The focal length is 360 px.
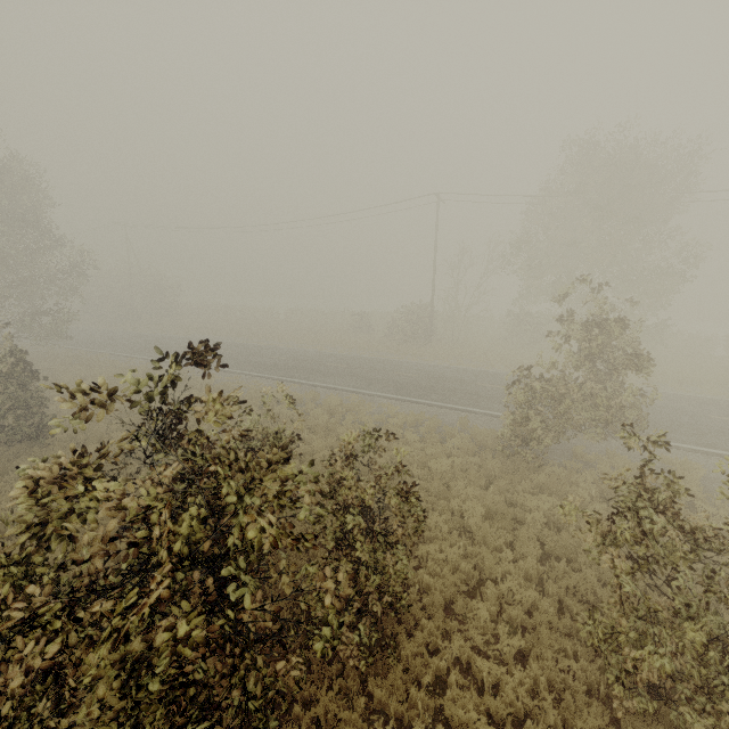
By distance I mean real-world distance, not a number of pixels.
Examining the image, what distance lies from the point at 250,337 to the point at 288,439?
2900 centimetres

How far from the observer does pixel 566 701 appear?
5621 millimetres

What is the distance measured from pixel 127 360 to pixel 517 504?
1108 inches

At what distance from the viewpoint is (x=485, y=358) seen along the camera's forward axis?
2661 centimetres

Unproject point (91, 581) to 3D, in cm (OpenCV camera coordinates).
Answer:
(-313, 249, 418)

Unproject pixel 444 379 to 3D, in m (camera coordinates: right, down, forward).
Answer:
(4.69, 0.90, 21.27)

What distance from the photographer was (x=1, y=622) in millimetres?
3309

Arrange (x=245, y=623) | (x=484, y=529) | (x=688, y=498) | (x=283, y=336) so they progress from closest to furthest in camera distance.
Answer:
(x=245, y=623) < (x=484, y=529) < (x=688, y=498) < (x=283, y=336)

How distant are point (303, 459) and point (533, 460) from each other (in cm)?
822

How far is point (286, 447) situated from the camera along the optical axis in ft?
12.8

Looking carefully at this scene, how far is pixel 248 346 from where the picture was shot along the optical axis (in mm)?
30609

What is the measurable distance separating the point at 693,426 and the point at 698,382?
29.1 feet

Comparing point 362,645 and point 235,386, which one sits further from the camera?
point 235,386

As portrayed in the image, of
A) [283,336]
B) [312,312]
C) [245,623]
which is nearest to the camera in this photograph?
[245,623]

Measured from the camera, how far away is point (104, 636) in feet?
8.08

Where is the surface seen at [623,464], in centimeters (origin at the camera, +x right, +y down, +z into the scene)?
(863, 332, 1213)

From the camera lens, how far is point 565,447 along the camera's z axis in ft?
45.8

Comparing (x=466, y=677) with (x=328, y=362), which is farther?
(x=328, y=362)

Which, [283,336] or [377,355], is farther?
[283,336]

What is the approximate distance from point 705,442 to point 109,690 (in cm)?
1854

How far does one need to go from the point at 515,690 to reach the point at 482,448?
8.39 metres

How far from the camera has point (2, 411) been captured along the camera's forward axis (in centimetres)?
1261

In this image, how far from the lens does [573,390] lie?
10.7m
